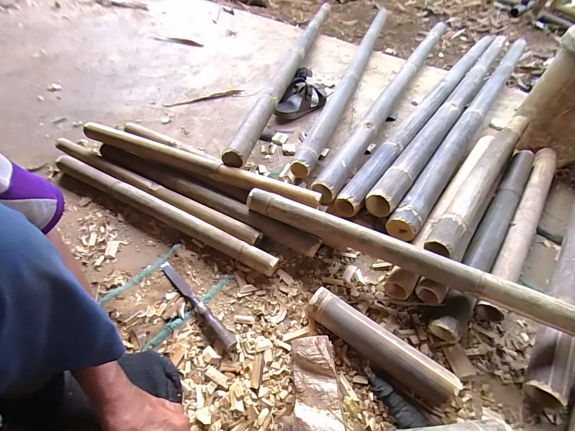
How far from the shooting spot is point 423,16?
2000mm

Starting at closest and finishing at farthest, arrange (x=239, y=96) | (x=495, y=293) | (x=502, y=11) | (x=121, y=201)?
(x=495, y=293) → (x=121, y=201) → (x=239, y=96) → (x=502, y=11)

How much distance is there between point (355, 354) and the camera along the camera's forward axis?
0.511 meters

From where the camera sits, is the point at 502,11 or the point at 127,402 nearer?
the point at 127,402

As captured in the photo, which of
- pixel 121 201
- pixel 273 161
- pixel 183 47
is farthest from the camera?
pixel 183 47

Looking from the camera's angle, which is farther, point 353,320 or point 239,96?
point 239,96

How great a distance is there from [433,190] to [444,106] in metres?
0.423

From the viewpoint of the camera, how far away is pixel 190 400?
0.460 m

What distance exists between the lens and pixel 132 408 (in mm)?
344

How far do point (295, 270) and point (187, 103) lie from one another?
28.23 inches

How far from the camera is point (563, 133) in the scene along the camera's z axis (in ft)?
2.654

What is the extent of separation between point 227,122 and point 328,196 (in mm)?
465

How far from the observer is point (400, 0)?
2.152 metres

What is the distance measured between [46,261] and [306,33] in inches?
49.65

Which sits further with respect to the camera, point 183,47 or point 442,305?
point 183,47

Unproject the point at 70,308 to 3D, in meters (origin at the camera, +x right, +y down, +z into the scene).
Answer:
(-0.193, 0.083, 0.246)

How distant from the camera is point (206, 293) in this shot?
575 millimetres

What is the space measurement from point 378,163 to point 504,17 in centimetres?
229.9

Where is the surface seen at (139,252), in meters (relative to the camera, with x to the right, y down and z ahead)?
(-0.333, 0.082, 0.623)

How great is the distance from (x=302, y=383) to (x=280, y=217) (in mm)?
314

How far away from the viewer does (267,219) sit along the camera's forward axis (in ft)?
2.052

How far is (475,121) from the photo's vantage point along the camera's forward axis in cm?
87.8

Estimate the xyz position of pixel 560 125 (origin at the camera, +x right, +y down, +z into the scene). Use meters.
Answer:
(0.795, -0.261, 0.804)
